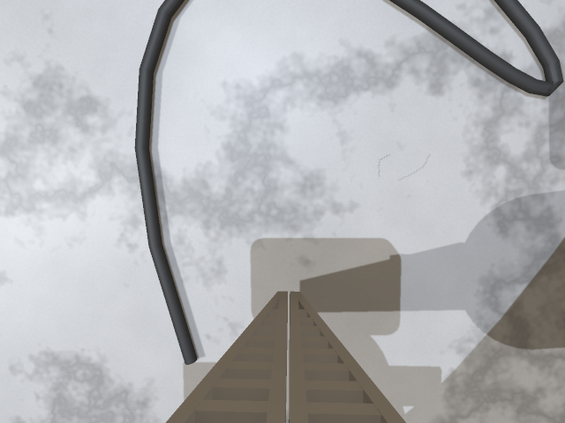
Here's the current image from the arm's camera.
true distance the spot at pixel (x=556, y=137) to the spot at pixel (x=227, y=55) (inches): 5.5
depth of the spot at pixel (x=434, y=204) (inches): 5.7
the spot at pixel (x=329, y=168) depth (inches): 5.7
the spot at pixel (x=401, y=11) distance from lens (inches): 5.4
